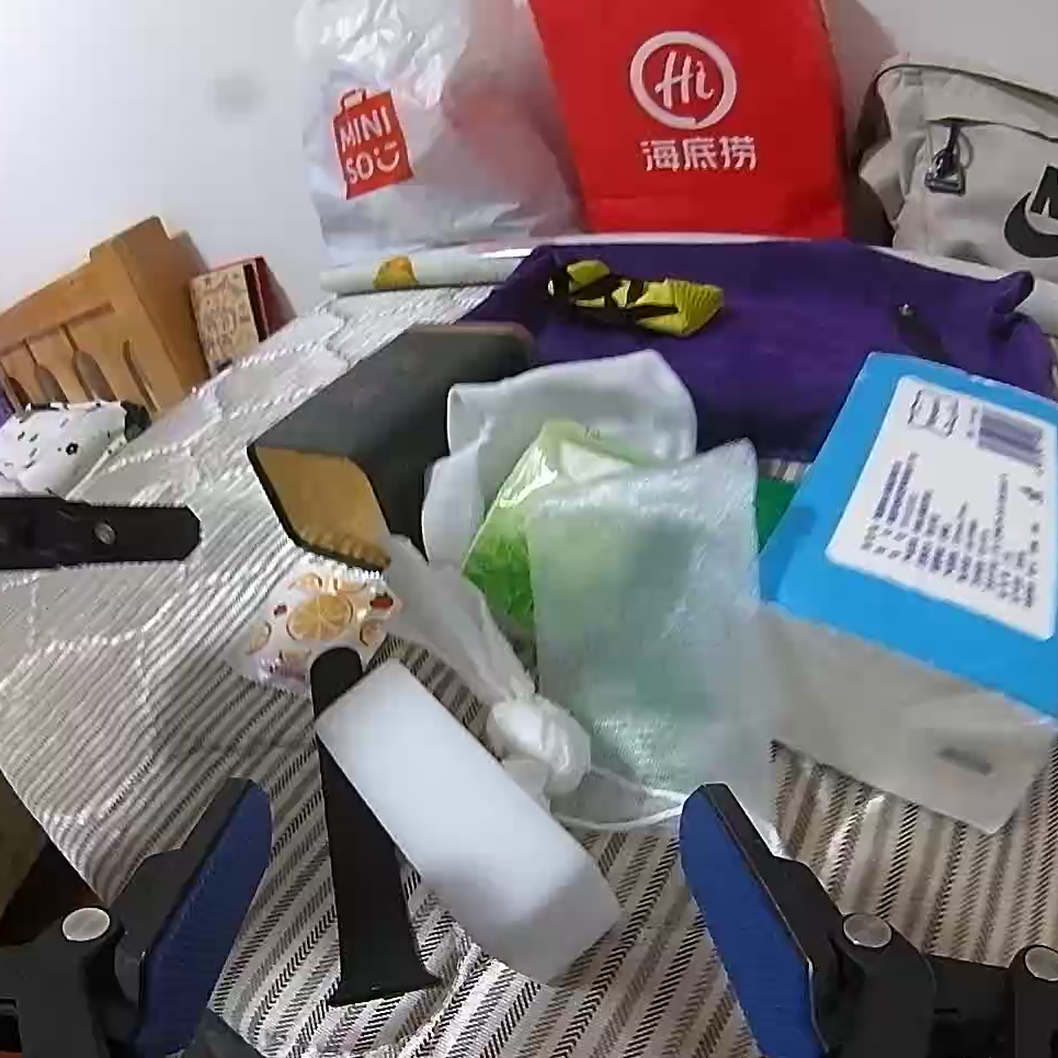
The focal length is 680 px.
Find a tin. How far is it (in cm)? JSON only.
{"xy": [396, 429], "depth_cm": 25.2}
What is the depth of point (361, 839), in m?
0.201
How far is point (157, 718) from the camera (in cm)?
26.2
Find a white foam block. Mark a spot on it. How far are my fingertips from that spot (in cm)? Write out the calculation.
Where the fingertips would meet: at (480, 801), depth: about 12.9 cm
White foam block: at (473, 823), depth: about 14.1 cm
Ahead = object depth - fingertip depth = 14.1 - 12.9 = 1.2 cm
Right of the fingertips: about -0.1 cm
Down from the fingertips: about 0.9 cm
Straight-line distance = sqrt(ahead^2 + right^2 + down^2) = sqrt(1.2^2 + (-0.1)^2 + 0.9^2) = 1.5 cm
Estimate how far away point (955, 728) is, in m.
0.128
